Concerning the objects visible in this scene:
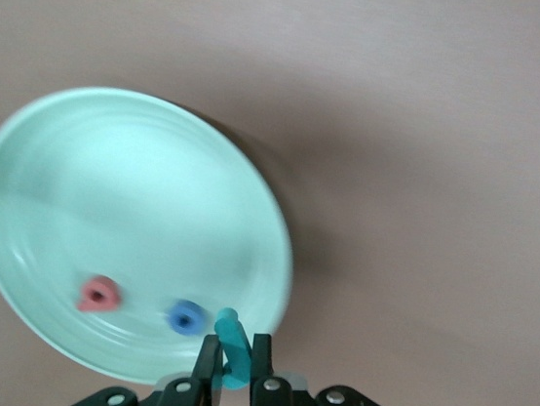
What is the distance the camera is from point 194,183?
228 millimetres

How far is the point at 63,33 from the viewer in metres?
0.209

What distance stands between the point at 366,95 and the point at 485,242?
0.113 m

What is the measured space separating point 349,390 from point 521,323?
0.188 metres

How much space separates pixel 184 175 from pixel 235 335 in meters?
0.110

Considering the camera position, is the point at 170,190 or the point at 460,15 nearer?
the point at 460,15

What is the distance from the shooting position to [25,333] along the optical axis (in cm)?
29.0

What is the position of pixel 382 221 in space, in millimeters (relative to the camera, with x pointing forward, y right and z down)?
(227, 67, 11)

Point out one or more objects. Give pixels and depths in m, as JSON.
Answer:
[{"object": "green plate", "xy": [131, 200], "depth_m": 0.237}]

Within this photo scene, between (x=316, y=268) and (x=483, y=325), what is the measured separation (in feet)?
0.375

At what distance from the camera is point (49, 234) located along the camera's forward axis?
0.250 metres

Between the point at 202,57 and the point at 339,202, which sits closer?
the point at 202,57

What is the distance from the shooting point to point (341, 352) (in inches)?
10.35

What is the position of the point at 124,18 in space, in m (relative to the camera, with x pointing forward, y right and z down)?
(0.203, -0.079, -0.100)

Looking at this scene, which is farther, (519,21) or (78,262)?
(78,262)

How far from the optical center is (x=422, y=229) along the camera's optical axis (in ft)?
0.741

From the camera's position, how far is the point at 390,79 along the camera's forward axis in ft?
0.655

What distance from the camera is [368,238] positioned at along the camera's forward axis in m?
0.232
